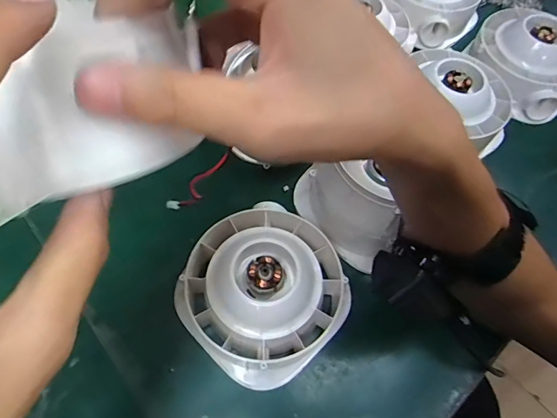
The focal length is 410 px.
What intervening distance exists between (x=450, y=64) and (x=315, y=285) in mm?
291

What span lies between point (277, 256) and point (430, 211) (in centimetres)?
15.7

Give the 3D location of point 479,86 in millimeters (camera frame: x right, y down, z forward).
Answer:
(210, -128, 427)

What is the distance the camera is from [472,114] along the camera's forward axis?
42.3cm

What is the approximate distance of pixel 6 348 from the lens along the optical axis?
113 millimetres

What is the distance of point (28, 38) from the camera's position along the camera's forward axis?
0.100 metres

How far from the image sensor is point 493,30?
1.612 ft

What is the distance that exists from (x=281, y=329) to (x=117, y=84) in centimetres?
24.0

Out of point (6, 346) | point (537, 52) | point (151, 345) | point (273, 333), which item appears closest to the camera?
point (6, 346)

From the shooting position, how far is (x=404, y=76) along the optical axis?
0.151 m

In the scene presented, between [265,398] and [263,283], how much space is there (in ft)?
0.322

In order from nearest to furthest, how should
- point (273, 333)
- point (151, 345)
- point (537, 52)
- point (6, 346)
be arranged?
1. point (6, 346)
2. point (273, 333)
3. point (151, 345)
4. point (537, 52)

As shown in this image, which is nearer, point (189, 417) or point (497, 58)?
point (189, 417)

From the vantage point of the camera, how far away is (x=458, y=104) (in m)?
0.423

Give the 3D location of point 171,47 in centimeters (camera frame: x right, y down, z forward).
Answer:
(-4.1, -6.1, 15.5)

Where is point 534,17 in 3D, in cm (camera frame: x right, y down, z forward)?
(29.6, -22.1, 47.2)

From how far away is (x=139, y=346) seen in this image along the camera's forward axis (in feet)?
1.159

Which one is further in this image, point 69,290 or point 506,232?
point 506,232

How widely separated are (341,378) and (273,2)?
1.010 feet

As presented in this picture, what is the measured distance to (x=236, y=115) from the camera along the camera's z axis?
0.428ft

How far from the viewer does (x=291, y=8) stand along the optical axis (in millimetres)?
126

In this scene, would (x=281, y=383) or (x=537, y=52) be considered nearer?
(x=281, y=383)
